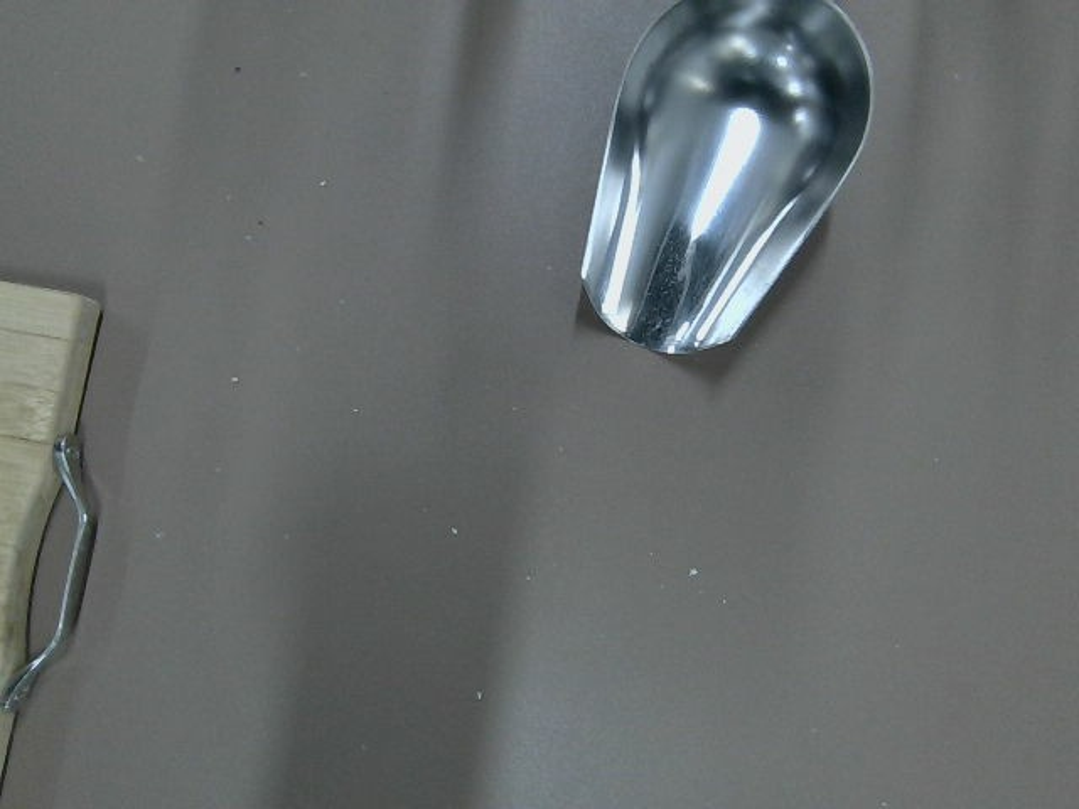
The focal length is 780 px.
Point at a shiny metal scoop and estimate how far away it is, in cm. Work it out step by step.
Location: (727, 167)
Edge pixels: (607, 144), (834, 197)
Size in the image = √((834 − 607)² + (197 − 144)²) = 233 px
Actual size ≈ 9.2 cm
Distance = focal length × actual size ÷ size in the image = 780 × 9.2 ÷ 233 = 30.8 cm
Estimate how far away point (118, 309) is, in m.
0.349
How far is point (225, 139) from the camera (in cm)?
35.3
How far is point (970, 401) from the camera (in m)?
0.328
